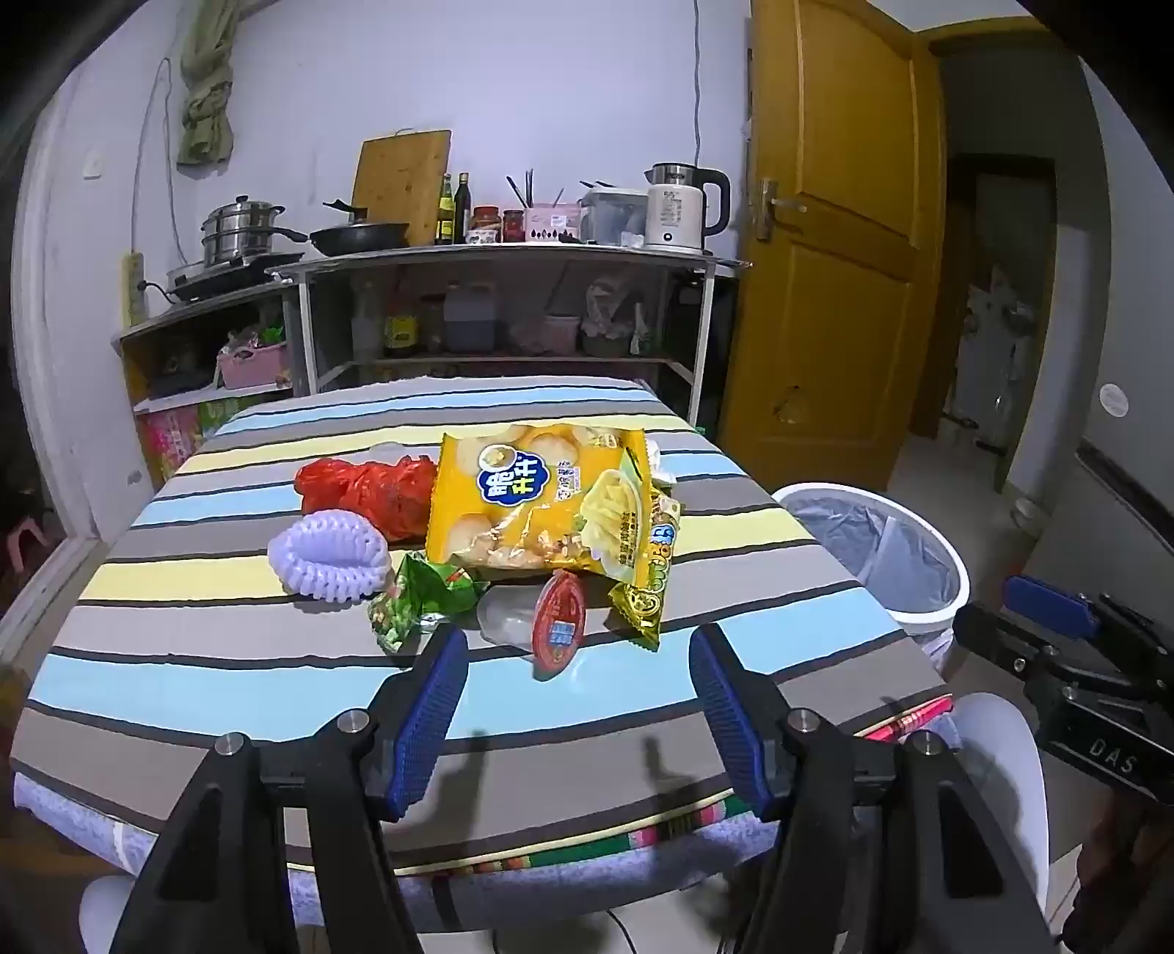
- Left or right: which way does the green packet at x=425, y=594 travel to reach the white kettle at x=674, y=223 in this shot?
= right
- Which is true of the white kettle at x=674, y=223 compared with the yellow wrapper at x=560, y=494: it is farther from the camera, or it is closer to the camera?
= farther
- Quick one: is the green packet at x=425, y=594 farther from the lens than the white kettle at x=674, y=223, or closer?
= closer
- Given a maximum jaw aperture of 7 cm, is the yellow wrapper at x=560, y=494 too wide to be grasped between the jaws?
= yes
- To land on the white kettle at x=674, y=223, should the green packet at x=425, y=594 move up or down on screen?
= up
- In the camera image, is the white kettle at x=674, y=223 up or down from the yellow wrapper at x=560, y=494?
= up
